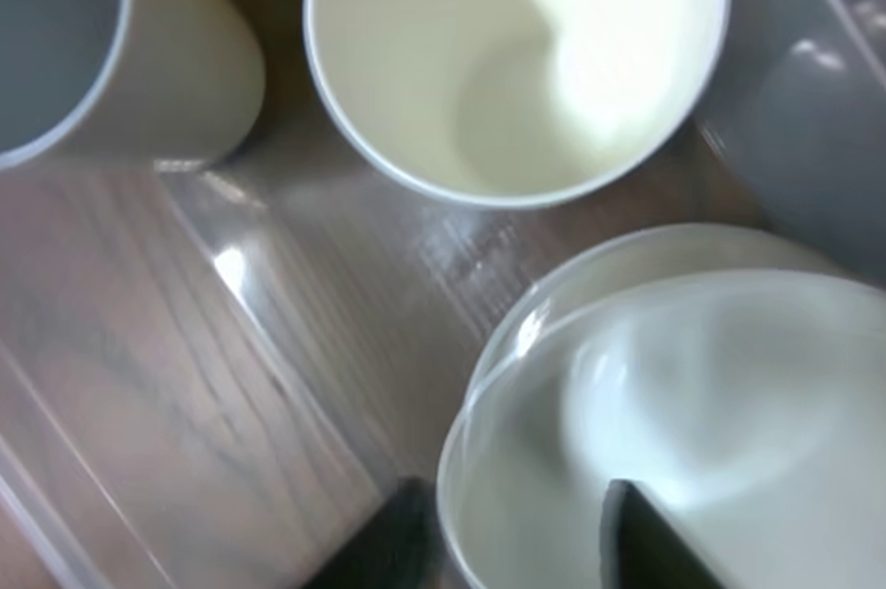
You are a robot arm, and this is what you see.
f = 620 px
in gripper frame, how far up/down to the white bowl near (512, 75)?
up 2.2 inches
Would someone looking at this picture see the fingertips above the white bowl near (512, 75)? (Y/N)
N
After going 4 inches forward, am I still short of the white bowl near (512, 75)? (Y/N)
Y
